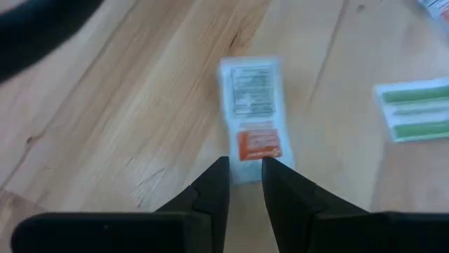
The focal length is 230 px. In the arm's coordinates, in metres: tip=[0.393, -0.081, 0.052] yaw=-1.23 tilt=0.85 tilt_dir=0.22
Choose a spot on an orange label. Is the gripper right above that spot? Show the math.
Orange label: pixel (259, 144)
Spot straight below the gripper: (246, 169)
Offset right in the picture ≈ 0.007 m
Offset up in the picture ≈ 0.013 m
Picture right, in the arm's axes = (cos(yaw), sin(yaw)) = (cos(-1.23), sin(-1.23)) = (0.334, -0.942)
Picture up, in the arm's axes = (-sin(yaw), cos(yaw)) = (0.942, 0.334)
Move = offset right × picture right + offset up × picture up = 0.007 × (0.334, -0.942) + 0.013 × (0.942, 0.334) = (0.015, -0.002) m
Goal = tip + move = (0.393, -0.081) + (0.015, -0.002) = (0.408, -0.083) m
Length of the move = √(0.015² + (-0.002)²) = 0.015 m
Lined up (within 0.02 m)? 0.015 < 0.02, so yes
